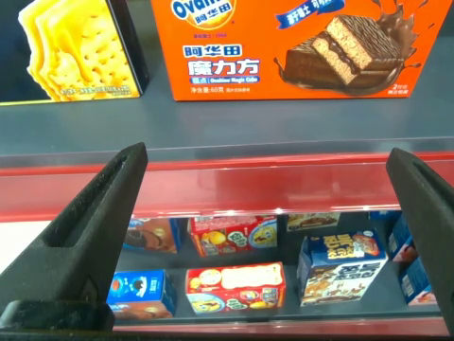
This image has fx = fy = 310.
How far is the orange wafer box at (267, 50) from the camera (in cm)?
20.6
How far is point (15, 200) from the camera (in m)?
0.202
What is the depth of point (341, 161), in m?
0.193
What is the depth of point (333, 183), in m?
0.199
